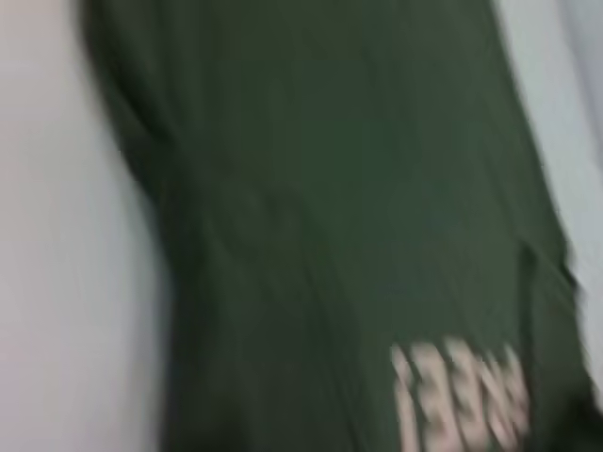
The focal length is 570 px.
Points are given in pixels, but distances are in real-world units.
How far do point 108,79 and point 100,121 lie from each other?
1.8 centimetres

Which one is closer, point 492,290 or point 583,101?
point 492,290

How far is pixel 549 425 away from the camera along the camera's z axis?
44.6 cm

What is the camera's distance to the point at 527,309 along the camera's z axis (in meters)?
0.47

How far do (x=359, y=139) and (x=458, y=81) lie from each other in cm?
19.5

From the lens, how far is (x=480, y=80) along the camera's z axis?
20.73 inches

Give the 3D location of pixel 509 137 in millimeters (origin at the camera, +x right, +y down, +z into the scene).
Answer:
(203, -88, 549)

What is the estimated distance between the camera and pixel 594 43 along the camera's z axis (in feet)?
2.98

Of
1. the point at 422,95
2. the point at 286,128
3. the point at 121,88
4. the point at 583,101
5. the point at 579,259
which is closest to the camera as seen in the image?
the point at 121,88

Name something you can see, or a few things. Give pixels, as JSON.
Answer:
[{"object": "pink lettering", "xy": [456, 396]}]

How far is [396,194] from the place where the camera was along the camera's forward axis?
34.9 centimetres

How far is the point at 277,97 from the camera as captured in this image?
0.915 feet

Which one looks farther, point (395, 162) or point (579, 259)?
point (579, 259)

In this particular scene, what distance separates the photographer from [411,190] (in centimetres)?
36.5

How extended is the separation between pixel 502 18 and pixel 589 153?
298 mm

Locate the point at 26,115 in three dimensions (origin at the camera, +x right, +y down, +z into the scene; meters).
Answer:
(-0.083, -0.035, 0.179)

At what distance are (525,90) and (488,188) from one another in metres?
0.24

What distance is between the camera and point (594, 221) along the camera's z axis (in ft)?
2.45
